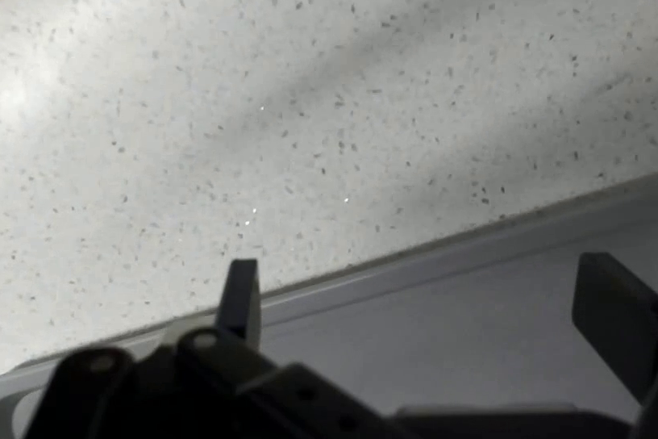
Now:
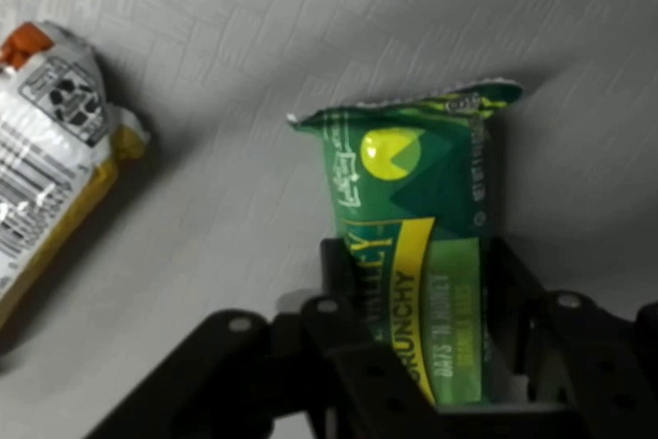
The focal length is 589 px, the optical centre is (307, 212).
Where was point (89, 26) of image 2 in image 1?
hidden
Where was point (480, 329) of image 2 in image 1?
out of view
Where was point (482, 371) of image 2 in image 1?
out of view
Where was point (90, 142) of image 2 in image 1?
out of view
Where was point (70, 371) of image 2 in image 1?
out of view
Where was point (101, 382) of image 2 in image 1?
out of view
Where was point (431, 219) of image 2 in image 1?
out of view
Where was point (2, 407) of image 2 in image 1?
out of view
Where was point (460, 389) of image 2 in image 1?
out of view
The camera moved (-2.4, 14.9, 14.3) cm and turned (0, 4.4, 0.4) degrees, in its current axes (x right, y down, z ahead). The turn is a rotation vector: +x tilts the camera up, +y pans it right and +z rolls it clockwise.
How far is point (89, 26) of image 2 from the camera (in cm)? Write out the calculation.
Match in image 1: hidden, so can't triangulate
Depth by eye ≈ 16.0 cm
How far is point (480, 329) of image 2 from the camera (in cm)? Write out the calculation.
Match in image 1: out of view, so can't triangulate
Depth by eye ≈ 15.8 cm
